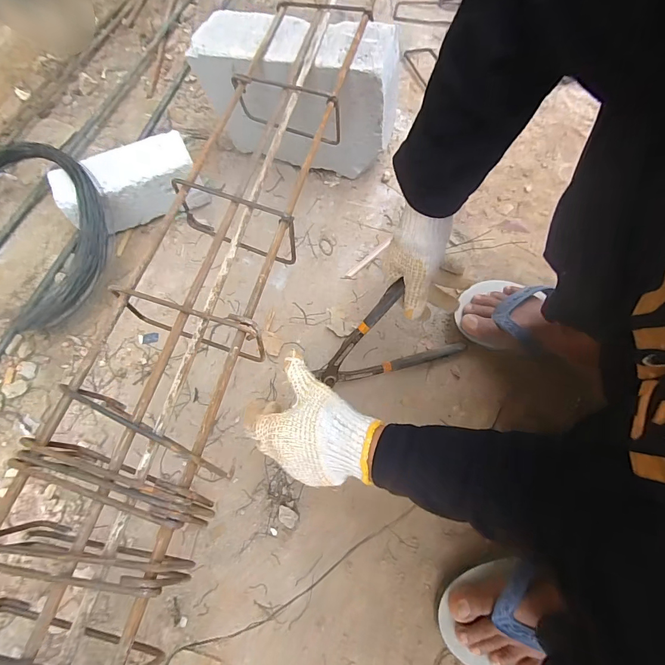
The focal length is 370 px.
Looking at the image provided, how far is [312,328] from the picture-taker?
1.792 feet

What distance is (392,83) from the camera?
51.9 cm

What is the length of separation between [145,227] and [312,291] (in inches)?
12.04

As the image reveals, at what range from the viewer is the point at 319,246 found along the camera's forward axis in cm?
60.3

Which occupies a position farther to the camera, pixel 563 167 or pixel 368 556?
pixel 563 167

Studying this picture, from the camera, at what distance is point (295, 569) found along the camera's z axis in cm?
42.6

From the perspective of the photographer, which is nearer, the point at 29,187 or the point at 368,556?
the point at 368,556

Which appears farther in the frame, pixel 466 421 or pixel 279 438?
pixel 466 421

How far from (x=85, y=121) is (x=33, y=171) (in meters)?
0.141

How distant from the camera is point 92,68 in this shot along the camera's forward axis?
0.753 m

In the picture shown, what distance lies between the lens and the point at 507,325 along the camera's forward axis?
48.6cm

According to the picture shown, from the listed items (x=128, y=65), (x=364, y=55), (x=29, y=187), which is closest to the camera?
(x=364, y=55)

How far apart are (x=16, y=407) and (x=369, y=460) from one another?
0.479 meters

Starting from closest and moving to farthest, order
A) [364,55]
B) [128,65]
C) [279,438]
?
[279,438]
[364,55]
[128,65]

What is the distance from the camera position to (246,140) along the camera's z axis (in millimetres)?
653

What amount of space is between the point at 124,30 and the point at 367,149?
668 millimetres

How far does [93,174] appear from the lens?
0.527m

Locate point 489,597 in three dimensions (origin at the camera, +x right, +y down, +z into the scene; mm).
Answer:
(164, 276, 385)

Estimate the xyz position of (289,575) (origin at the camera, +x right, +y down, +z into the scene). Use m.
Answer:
(-0.049, 0.278, 0.422)

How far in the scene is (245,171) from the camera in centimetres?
68.1

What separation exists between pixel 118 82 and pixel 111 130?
13.7 centimetres

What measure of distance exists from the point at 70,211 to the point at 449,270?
530 mm

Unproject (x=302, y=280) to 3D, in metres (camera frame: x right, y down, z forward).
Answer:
(-0.047, -0.081, 0.579)
